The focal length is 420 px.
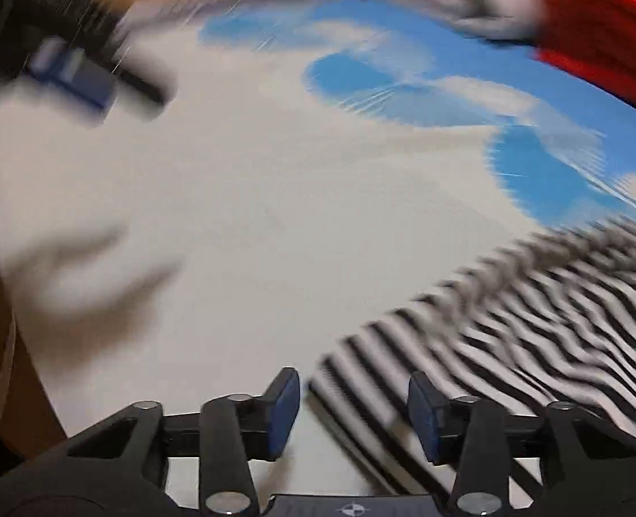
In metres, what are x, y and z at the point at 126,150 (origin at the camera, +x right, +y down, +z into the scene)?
(-0.195, -0.110, 0.398)

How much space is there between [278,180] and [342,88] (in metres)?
0.199

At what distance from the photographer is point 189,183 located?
365 millimetres

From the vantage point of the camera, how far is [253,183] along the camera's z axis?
1.206 ft

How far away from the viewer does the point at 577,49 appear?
26.40 inches

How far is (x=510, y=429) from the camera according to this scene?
0.269 ft

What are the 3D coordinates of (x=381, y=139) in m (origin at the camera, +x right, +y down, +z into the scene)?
(0.062, -0.120, 0.419)

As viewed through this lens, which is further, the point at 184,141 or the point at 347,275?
the point at 184,141

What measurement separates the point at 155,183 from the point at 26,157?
187 millimetres

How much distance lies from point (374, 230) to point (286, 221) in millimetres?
68

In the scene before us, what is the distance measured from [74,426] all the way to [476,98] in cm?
55.1

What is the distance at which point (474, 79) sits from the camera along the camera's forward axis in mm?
561

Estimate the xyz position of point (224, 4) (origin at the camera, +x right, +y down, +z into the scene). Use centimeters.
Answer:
(-20.6, -53.1, 77.4)

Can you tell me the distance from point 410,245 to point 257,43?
1.536 feet

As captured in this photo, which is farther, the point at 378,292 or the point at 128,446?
the point at 378,292

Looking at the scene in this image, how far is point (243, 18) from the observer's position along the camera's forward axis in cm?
70.7

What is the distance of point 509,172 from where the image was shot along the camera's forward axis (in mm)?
395

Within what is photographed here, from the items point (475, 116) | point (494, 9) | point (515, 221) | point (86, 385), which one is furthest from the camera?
point (494, 9)

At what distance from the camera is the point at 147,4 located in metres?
0.781

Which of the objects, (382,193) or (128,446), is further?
(382,193)

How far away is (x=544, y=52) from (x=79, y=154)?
0.842 m

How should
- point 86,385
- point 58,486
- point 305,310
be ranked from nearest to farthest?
1. point 58,486
2. point 86,385
3. point 305,310

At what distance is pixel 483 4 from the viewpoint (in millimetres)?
750
